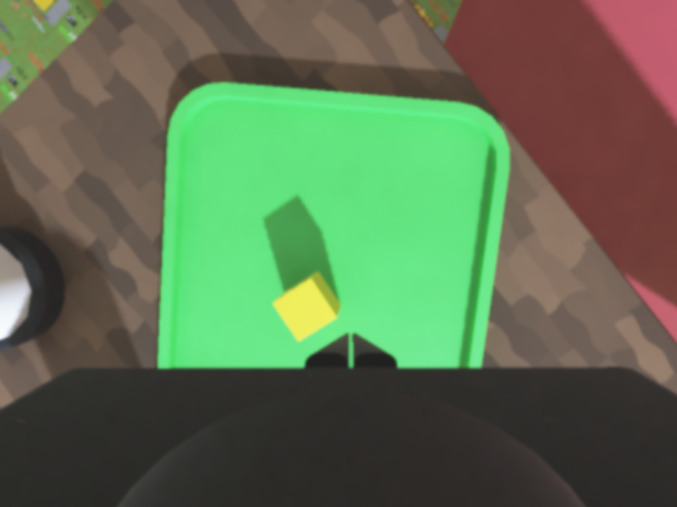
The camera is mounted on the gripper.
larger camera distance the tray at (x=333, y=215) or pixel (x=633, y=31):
pixel (x=633, y=31)
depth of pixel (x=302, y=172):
26.3 cm
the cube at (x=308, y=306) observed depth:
24.4 cm
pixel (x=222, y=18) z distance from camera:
25.9 cm
